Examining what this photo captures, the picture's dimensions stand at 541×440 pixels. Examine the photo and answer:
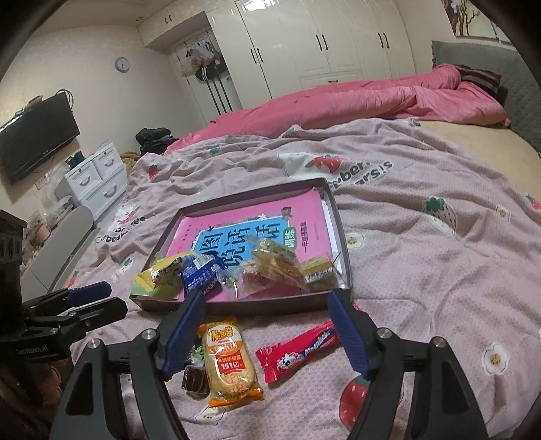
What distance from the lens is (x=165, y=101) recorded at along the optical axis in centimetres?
222.3

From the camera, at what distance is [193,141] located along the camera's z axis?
0.880 m

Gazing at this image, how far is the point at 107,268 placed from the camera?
38.8cm

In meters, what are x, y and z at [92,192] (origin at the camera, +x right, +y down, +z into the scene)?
(-1.244, -0.314, 1.051)

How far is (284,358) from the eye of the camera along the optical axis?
160 mm

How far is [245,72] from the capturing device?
1.960 meters

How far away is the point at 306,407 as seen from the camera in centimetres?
13.0

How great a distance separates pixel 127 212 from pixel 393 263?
72.3 centimetres

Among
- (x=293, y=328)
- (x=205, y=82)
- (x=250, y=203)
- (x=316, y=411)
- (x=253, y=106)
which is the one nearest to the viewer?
(x=316, y=411)

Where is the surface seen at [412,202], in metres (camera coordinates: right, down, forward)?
(0.214, -0.051, 0.252)

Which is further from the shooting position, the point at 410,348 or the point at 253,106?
the point at 253,106

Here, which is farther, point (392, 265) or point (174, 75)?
point (174, 75)

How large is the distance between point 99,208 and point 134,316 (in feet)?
4.448

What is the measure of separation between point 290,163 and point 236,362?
1.284 ft

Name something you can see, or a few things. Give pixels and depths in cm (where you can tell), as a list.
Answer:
- orange cracker pack [228, 362]: 16.9 cm
- red bar [298, 352]: 16.0 cm
- wall television [34, 142]
- small dark candy [196, 377]: 16.7 cm

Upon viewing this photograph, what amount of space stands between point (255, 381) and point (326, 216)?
240 mm

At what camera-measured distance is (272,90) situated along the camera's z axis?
6.918 feet

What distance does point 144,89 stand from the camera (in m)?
1.807
